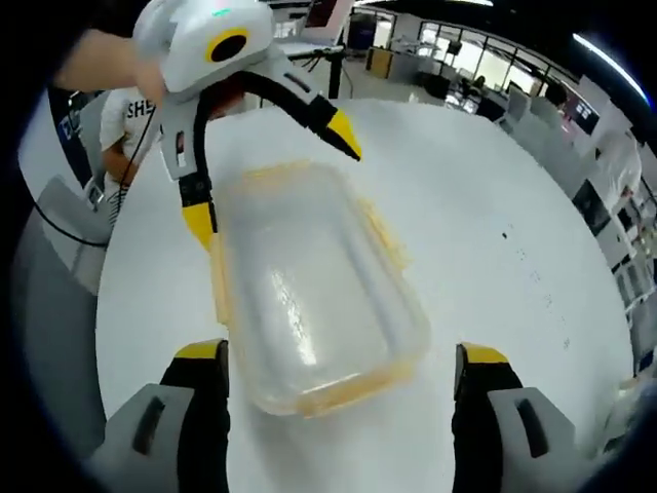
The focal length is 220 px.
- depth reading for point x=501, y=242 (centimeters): 24.9
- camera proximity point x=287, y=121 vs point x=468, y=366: point x=468, y=366
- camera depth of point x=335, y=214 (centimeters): 24.8
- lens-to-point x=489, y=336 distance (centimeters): 17.6
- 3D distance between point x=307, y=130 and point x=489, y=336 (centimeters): 42.2
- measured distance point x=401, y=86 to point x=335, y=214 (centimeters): 437.7
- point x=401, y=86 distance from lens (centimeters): 313.3
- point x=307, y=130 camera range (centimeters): 36.0
